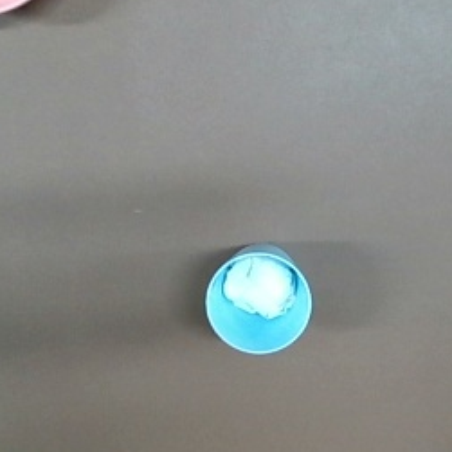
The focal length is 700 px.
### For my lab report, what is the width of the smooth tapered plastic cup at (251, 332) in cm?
Around 8.5 cm

